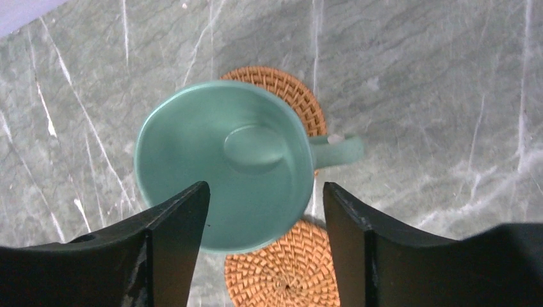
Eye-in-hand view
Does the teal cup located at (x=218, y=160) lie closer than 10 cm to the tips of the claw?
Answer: Yes.
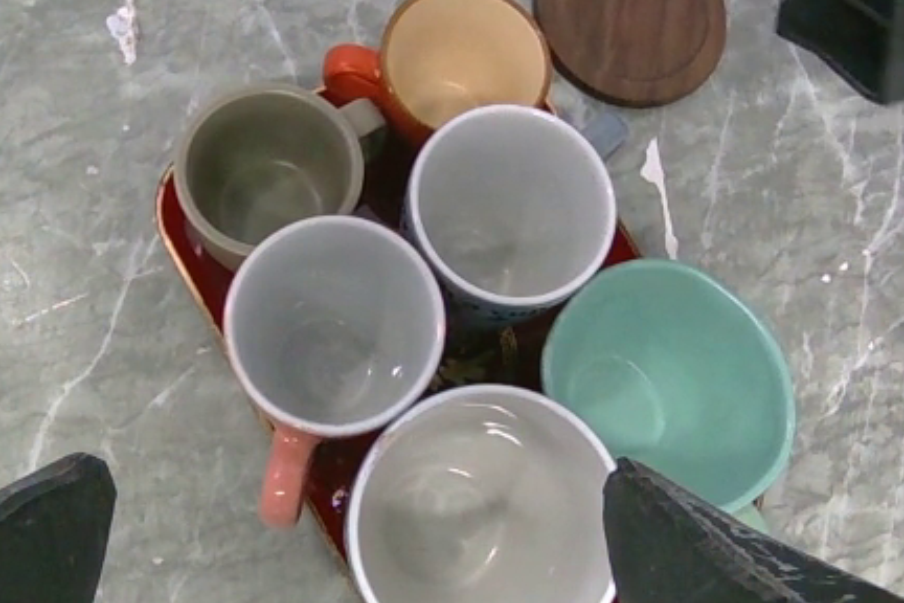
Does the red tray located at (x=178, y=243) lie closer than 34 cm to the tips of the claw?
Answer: Yes.
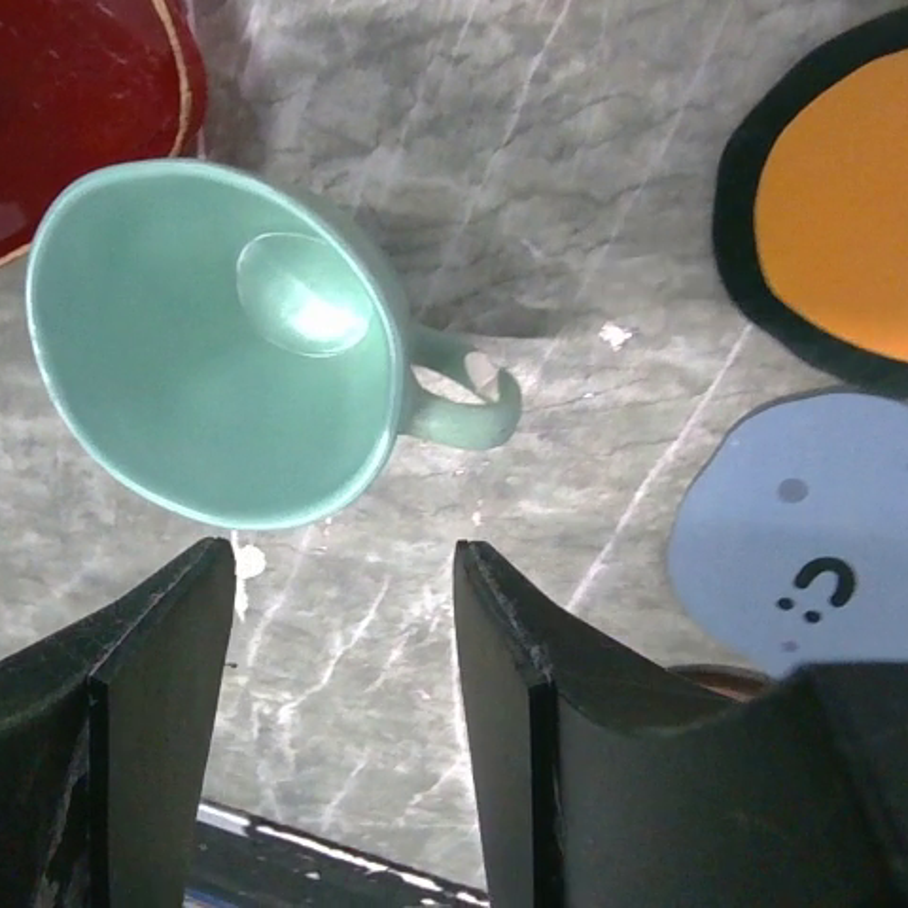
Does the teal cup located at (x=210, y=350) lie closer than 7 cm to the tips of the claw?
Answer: No.
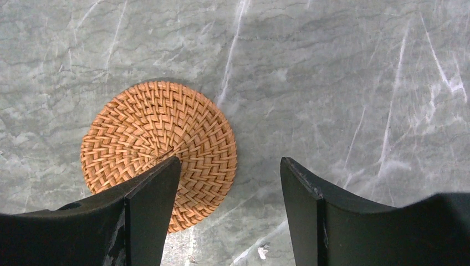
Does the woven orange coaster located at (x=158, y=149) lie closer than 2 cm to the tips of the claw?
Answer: No.
